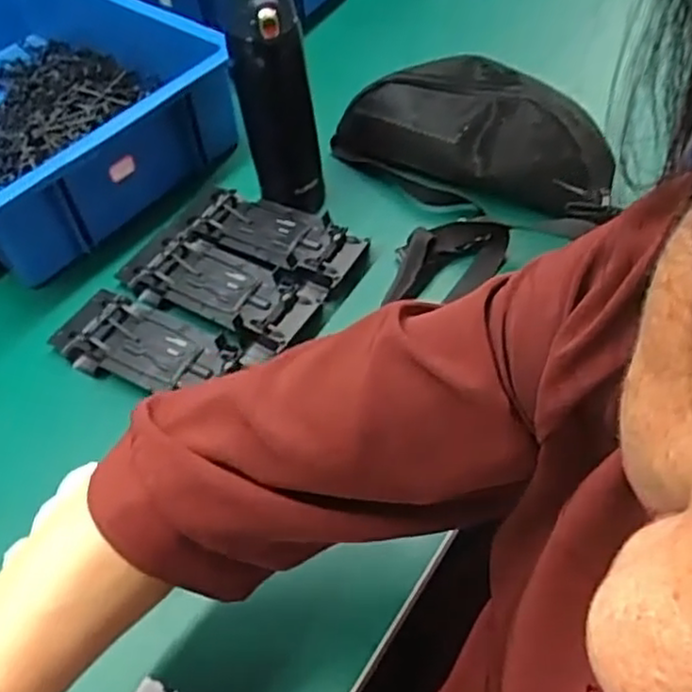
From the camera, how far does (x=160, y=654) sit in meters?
0.454

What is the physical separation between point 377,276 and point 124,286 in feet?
0.762

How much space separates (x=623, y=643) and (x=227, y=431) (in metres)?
0.266

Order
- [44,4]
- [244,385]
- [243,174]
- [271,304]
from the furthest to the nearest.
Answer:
[44,4], [243,174], [271,304], [244,385]

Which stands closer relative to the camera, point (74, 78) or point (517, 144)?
point (517, 144)

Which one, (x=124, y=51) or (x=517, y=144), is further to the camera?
(x=124, y=51)

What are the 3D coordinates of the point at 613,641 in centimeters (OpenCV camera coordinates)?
(3.4, 3.8, 9.2)

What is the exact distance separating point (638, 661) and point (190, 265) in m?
0.588

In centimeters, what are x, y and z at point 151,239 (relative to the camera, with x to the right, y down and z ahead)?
(-18.6, -10.1, 68.2)

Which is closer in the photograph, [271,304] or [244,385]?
[244,385]

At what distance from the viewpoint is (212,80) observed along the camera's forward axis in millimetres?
678

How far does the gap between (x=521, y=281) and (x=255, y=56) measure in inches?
15.87

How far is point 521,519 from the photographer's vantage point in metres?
0.359

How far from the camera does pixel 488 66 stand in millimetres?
685

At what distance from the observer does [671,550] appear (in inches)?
3.58

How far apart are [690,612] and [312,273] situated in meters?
0.558

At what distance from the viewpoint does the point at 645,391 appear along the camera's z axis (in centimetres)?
11.5

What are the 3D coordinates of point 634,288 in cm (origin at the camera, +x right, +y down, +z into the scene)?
(10.0, -2.0, 24.8)

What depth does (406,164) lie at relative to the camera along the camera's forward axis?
0.698 metres

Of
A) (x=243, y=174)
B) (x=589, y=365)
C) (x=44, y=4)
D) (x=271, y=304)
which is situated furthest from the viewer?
(x=44, y=4)

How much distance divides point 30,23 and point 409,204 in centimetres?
56.6

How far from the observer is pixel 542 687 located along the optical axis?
12.77 inches

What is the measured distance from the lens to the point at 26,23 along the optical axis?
0.892m
